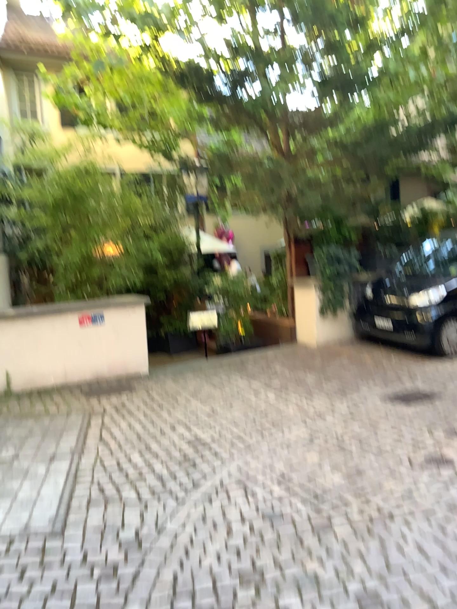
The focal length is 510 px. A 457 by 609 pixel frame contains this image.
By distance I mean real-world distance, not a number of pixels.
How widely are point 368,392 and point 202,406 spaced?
1549mm

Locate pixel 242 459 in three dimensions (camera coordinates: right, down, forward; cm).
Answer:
(11, 111, 349)

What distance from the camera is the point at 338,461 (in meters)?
3.39

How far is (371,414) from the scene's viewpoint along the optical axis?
4.17m

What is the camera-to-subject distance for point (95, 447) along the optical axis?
12.3 ft

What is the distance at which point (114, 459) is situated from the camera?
356 centimetres

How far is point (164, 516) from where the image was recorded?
2.82m

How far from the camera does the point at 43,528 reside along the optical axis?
2.69m

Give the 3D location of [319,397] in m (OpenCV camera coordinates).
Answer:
(0.84, 0.92, 4.69)

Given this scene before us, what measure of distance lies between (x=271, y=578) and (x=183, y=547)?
1.69 ft

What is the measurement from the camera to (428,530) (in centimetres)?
260

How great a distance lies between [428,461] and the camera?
3375 mm

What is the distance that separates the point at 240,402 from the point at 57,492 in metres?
1.97

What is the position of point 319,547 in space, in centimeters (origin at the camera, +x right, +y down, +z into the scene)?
(44, 120, 244)

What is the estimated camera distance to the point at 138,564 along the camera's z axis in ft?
7.77
